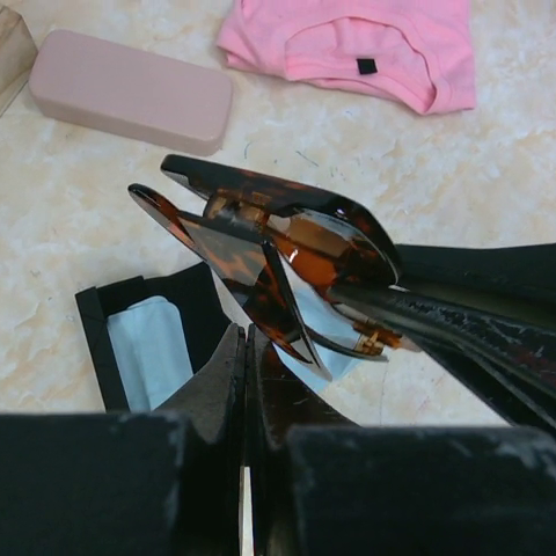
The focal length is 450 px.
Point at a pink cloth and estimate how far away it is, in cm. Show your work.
Position in the image: (311, 41)
Opposite edges: (227, 56), (472, 56)
Apparent size = 472 - 227 = 245 px
True size ≈ 24.3 cm
Depth = focal length · true size / apparent size = 450 · 24.3 / 245 = 44.6 cm
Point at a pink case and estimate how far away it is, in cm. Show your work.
Position in the image: (89, 81)
Opposite edges: (32, 67), (227, 117)
Apparent size = √((227 - 32)² + (117 - 67)²) = 201 px
True size ≈ 16.4 cm
Depth = focal length · true size / apparent size = 450 · 16.4 / 201 = 36.7 cm
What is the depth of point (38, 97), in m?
0.363
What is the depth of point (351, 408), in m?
0.369
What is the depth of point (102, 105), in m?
0.367
